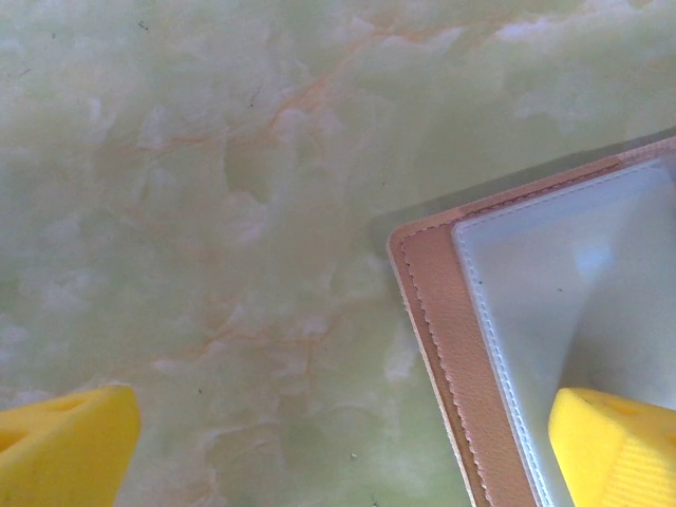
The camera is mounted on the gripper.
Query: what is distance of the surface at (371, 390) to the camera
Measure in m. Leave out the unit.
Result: 0.107
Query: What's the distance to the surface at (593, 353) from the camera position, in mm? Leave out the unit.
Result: 101
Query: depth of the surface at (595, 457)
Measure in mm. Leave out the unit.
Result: 79
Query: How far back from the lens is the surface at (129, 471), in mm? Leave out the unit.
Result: 112
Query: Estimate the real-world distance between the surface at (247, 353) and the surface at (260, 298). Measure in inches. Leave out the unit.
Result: 0.6
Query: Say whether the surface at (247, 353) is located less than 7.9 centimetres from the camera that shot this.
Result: nope
